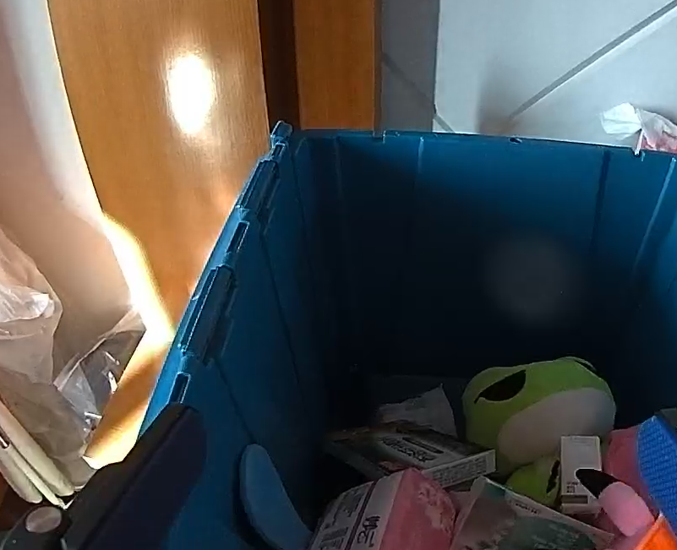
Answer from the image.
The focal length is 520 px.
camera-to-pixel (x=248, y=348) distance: 305 mm.
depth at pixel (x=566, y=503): 307 mm.
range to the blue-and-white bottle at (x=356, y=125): Can't see any blue-and-white bottle.
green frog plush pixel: (x=537, y=403)
